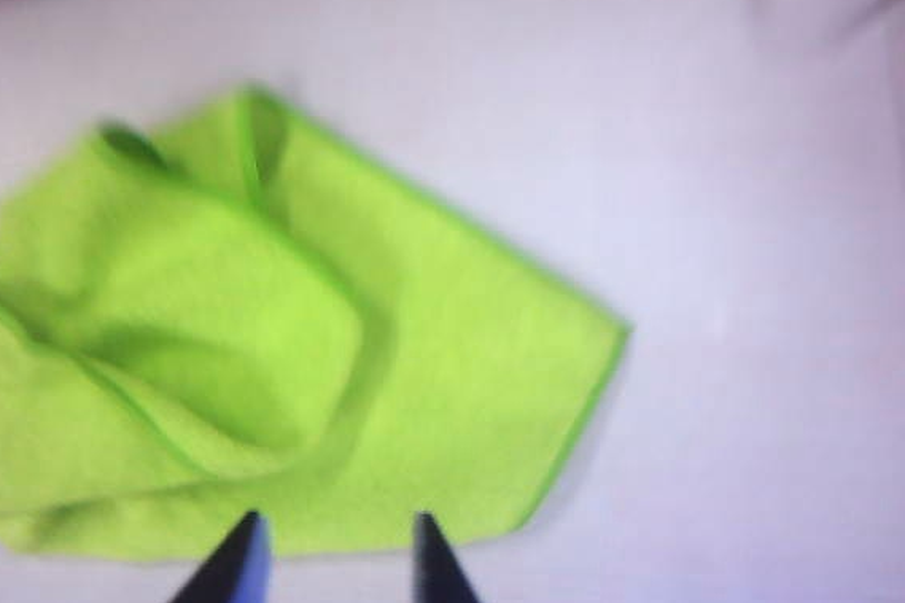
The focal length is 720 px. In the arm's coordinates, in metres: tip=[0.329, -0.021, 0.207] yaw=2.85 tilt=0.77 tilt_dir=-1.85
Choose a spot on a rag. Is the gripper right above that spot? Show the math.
Rag: pixel (271, 344)
Spot straight below the gripper: (388, 463)
Error right in the image ≈ -0.042 m
Error up in the image ≈ 0.041 m
Image right, in the arm's axes = (cos(yaw), sin(yaw)) = (cos(2.85), sin(2.85)) = (-0.958, 0.287)
Image up, in the arm's axes = (-sin(yaw), cos(yaw)) = (-0.287, -0.958)
Move = error right × image right + error up × image up = -0.042 × (-0.958, 0.287) + 0.041 × (-0.287, -0.958) = (0.028, -0.051) m
Target = tip + move = (0.329, -0.021) + (0.028, -0.051) = (0.357, -0.072) m
Distance to move = √(0.028² + (-0.051)²) = 0.058 m
Lined up (within 0.02 m)? 0.058 ≥ 0.02, so no
